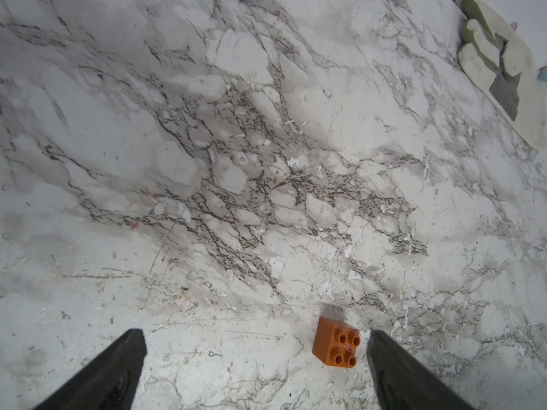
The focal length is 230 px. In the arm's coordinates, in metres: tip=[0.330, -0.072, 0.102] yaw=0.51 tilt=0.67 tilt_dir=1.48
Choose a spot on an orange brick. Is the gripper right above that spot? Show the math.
Orange brick: at (337, 340)
Spot straight below the gripper: (205, 287)
Offset right in the picture ≈ 0.106 m
Offset up in the picture ≈ -0.047 m
Picture right, in the arm's axes = (cos(yaw), sin(yaw)) = (cos(0.51), sin(0.51)) = (0.873, 0.488)
Picture up, in the arm's axes = (-sin(yaw), cos(yaw)) = (-0.488, 0.873)
Move = offset right × picture right + offset up × picture up = 0.106 × (0.873, 0.488) + (-0.047) × (-0.488, 0.873) = (0.115, 0.011) m
Goal = tip + move = (0.330, -0.072) + (0.115, 0.011) = (0.445, -0.061) m
Length of the move = √(0.115² + 0.011²) = 0.116 m
Lined up (within 0.02 m)? 0.116 ≥ 0.02, so no
